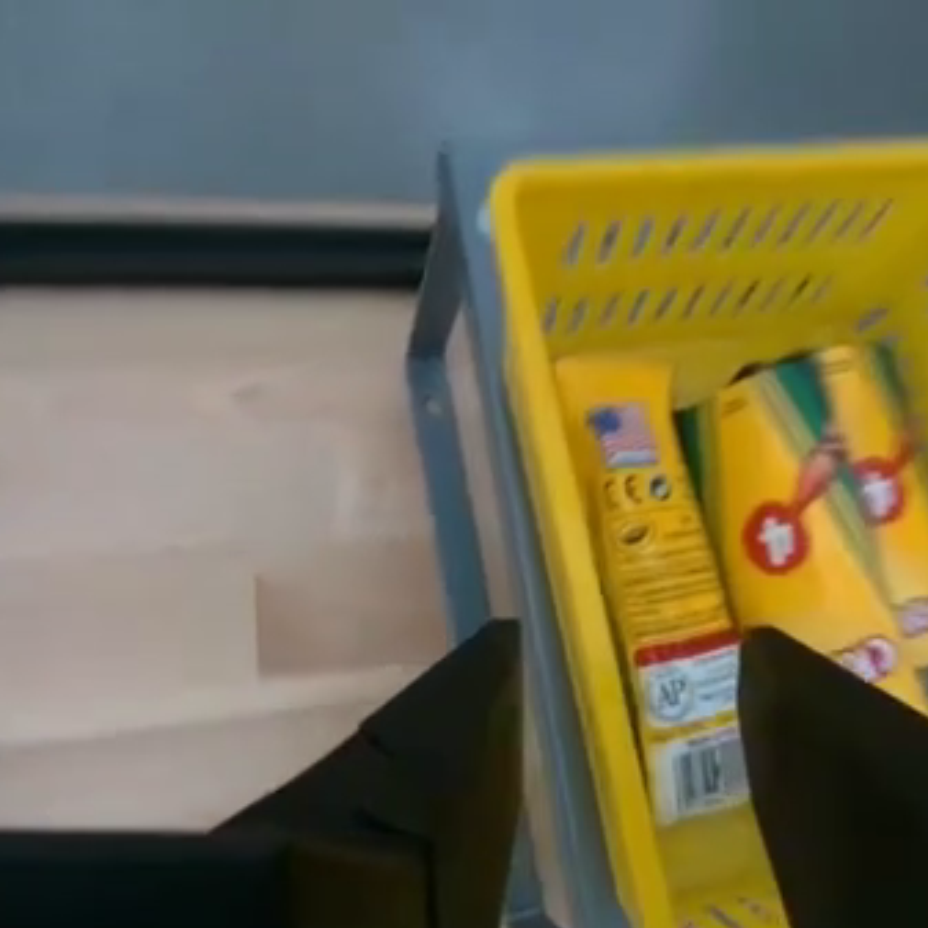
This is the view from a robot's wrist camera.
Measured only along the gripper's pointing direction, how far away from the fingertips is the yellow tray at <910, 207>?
It's 13.4 cm.
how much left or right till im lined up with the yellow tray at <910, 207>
Maybe 8.0 cm right.
